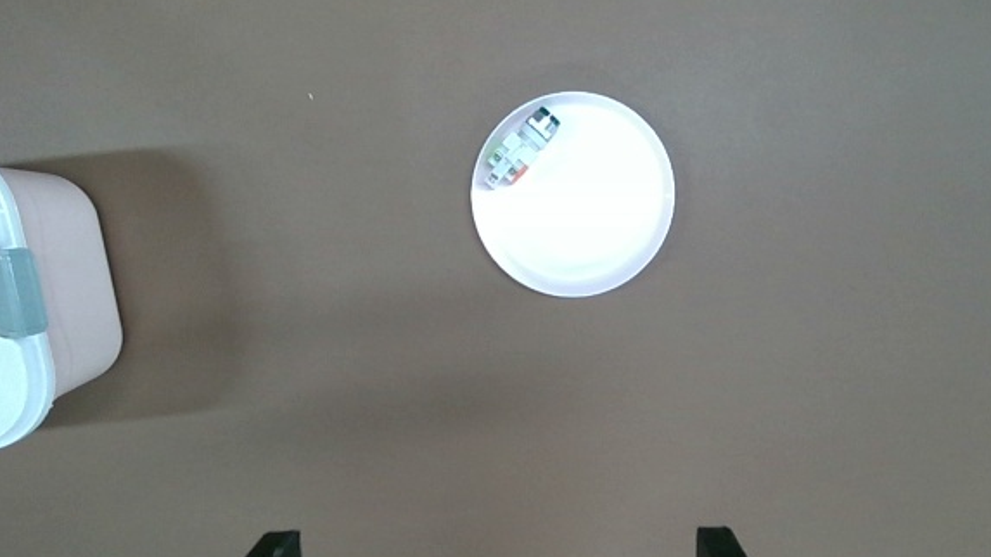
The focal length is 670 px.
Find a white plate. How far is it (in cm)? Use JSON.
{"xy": [583, 218], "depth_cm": 62.1}
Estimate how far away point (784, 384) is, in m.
0.65
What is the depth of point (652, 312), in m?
0.64
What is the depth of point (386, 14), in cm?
60.2
